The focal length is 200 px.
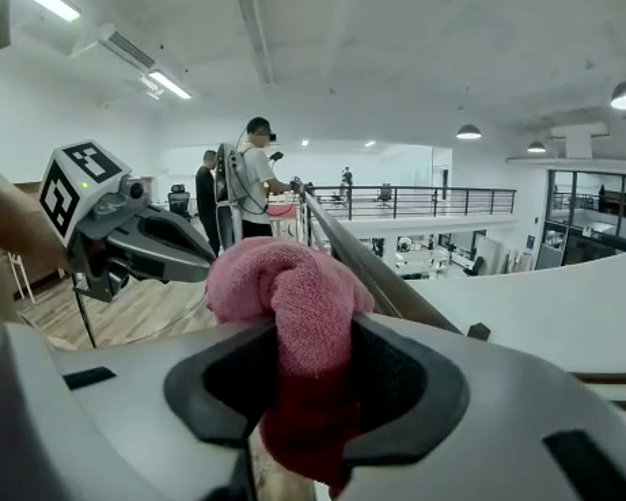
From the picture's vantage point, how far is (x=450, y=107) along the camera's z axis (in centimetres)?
412.5

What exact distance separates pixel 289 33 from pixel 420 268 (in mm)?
7112

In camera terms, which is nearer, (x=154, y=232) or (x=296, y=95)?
(x=154, y=232)

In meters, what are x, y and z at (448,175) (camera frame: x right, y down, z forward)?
(4.348, -2.242, 5.548)

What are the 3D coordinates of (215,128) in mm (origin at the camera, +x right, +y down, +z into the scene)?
(-2495, -2974, 4319)

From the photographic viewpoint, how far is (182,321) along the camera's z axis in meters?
1.818

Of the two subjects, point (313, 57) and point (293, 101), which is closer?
point (313, 57)

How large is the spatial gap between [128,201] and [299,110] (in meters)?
5.202

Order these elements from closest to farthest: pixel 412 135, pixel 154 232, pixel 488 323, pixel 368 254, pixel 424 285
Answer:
pixel 154 232 → pixel 368 254 → pixel 488 323 → pixel 424 285 → pixel 412 135

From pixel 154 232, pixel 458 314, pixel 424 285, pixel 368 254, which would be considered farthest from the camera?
pixel 424 285

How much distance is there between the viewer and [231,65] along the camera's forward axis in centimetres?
288.9

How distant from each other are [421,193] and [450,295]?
15.914 ft

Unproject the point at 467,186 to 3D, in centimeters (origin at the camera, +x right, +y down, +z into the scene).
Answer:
(509.9, -191.9, 558.0)

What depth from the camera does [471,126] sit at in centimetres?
318.2

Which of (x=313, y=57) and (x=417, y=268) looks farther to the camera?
(x=417, y=268)

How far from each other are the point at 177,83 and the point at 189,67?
2.403ft

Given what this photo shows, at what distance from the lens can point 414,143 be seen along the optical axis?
4.763m

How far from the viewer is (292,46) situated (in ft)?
8.518

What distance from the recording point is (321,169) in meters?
6.878

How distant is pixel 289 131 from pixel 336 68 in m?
1.831

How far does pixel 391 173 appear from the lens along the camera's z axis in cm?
718.6

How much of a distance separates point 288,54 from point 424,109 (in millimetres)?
3697

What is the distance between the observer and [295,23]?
6.664 ft
